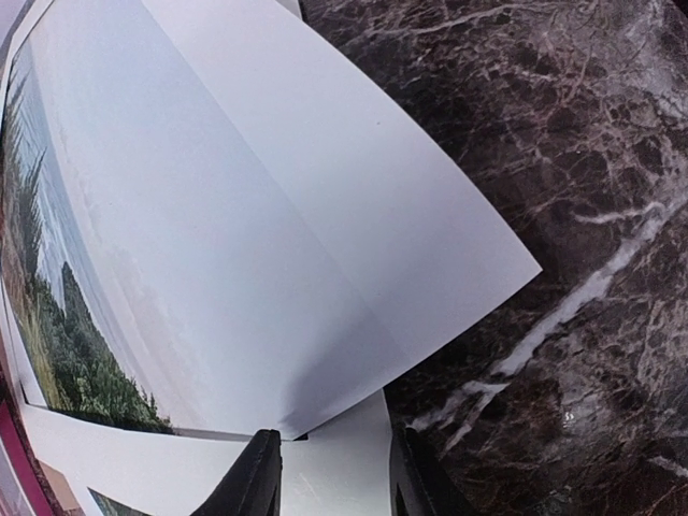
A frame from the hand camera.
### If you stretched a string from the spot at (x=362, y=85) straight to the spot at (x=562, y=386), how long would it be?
9.8 cm

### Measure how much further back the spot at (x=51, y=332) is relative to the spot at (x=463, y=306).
8.3 cm

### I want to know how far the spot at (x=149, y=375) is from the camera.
12.8 cm

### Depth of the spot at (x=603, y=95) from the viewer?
7.2 cm

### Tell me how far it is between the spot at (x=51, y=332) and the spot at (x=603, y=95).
27.1 cm

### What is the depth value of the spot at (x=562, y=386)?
7.9 cm

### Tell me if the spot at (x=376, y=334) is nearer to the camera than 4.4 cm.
Nope

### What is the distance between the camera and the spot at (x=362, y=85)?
9.6 cm

